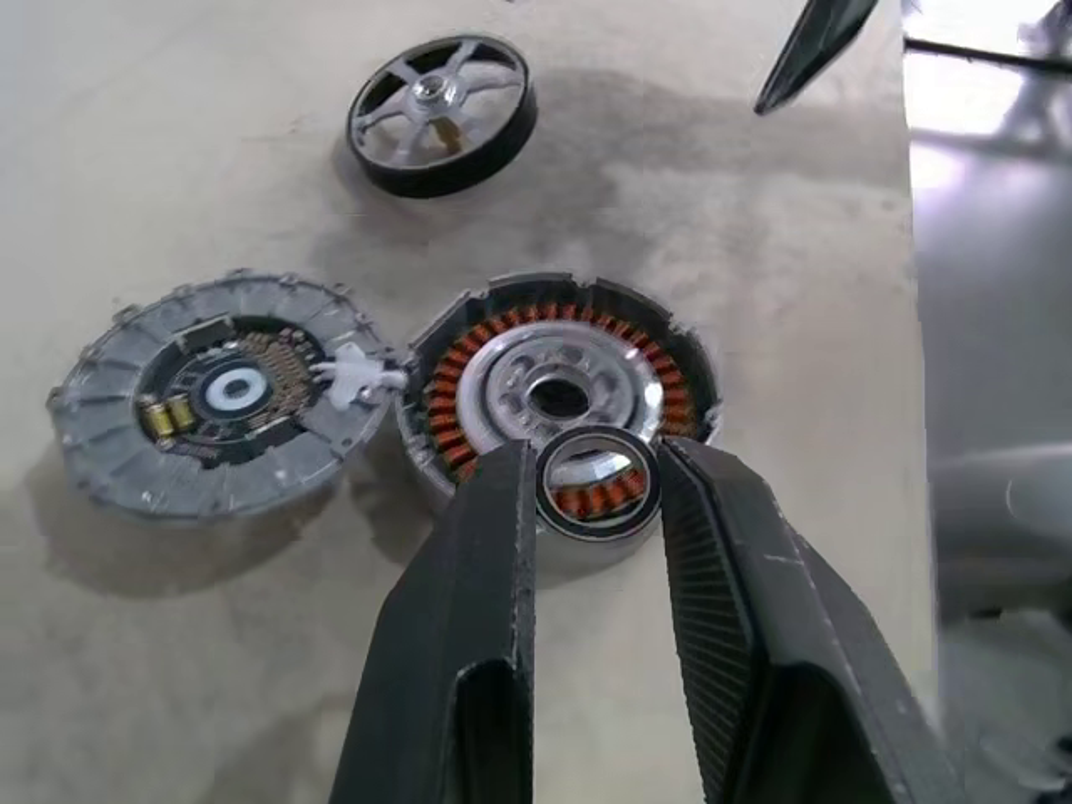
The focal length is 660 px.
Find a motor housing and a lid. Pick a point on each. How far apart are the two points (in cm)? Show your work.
Motor housing: pixel (558, 394), depth ≈ 19.9 cm
Lid: pixel (216, 394), depth ≈ 19.1 cm
Gap in the image plane ≈ 10.0 cm
Depth gap = 19.9 - 19.1 = 0.8 cm
Total distance = sqrt(gap in the image plane^2 + depth gap^2) = sqrt(10.0^2 + 0.8^2) = 10.0 cm
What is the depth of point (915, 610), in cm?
18.5
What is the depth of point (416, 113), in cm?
28.1
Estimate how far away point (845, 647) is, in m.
0.060
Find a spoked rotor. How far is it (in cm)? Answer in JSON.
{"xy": [441, 114], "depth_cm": 27.7}
